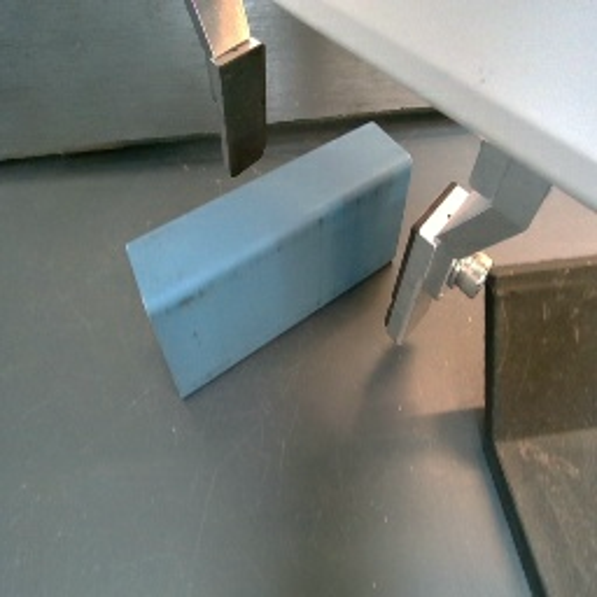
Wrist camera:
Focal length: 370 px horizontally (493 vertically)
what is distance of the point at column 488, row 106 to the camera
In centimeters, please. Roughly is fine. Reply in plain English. From where the picture was taken, the point at column 488, row 106 is about 6 centimeters away.
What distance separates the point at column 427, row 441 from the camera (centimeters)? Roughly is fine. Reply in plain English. The point at column 427, row 441 has a depth from the camera of 12 centimeters.
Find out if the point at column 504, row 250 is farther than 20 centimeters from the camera No.
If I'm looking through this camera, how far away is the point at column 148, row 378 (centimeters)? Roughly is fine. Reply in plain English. Relative to the camera, the point at column 148, row 378 sits at a depth of 14 centimeters.
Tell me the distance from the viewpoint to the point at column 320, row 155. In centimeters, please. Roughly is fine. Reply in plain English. The camera is separated from the point at column 320, row 155 by 14 centimeters.
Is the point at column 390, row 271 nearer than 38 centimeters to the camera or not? Yes.
